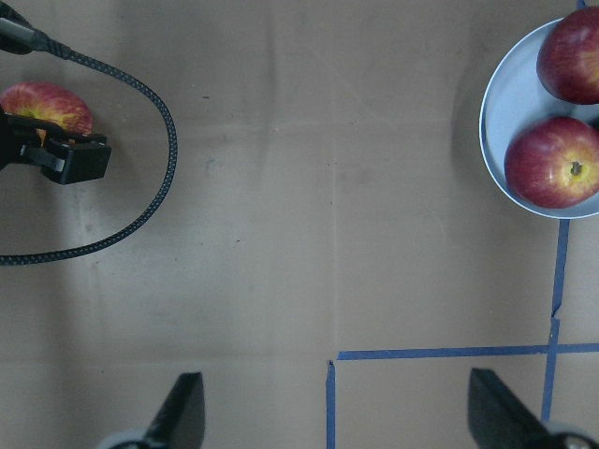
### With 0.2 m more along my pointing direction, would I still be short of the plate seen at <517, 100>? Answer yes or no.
yes

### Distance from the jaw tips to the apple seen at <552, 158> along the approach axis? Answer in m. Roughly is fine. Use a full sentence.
Projected onto the approach axis, the distance from the fingertips to the apple seen at <552, 158> comes to 0.20 m.

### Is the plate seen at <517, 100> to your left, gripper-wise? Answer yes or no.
no

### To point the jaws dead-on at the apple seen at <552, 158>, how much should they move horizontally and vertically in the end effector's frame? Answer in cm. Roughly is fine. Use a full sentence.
To line the gripper up with the apple seen at <552, 158> in its own frame, it should move 19 cm to the right and 9 cm up.

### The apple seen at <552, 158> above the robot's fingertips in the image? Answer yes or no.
Yes.

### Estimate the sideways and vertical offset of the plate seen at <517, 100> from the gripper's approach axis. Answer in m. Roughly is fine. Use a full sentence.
In the gripper frame, pointing the fingers straight at the plate seen at <517, 100> calls for a shift of 0.19 m to the right and 0.15 m up.

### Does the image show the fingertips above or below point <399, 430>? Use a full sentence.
The fingertips appear above point <399, 430> in the image.

